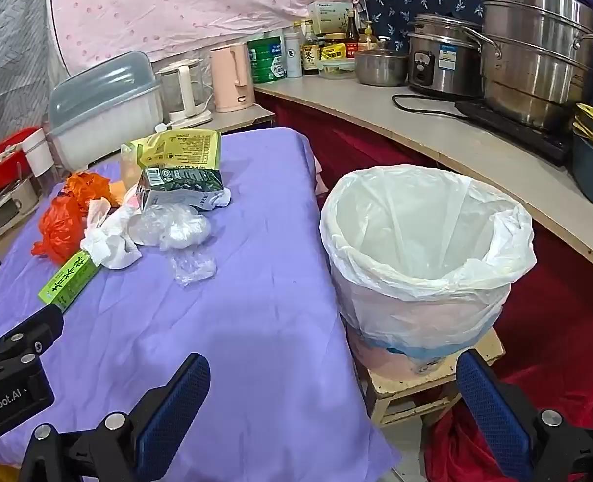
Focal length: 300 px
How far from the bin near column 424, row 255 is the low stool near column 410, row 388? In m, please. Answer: 0.230 m
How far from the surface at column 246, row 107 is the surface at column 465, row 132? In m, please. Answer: 0.734 m
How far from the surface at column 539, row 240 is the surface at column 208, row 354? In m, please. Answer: 0.469 m
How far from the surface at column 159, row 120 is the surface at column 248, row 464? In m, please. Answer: 0.978 m
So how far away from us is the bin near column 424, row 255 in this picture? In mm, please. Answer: 495 mm
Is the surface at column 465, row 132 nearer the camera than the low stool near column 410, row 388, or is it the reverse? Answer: The low stool near column 410, row 388
